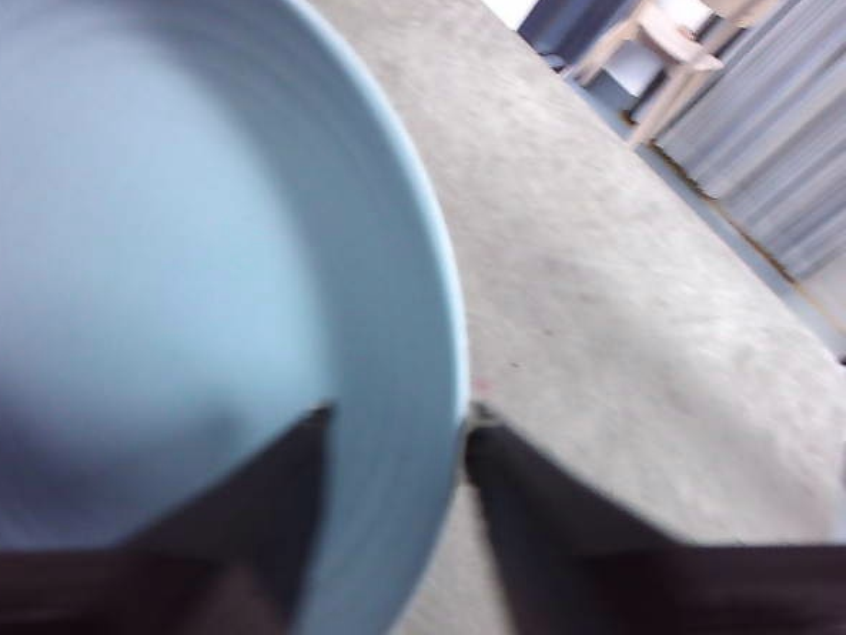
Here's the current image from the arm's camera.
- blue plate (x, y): (149,237)
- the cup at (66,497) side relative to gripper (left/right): not visible
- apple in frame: false
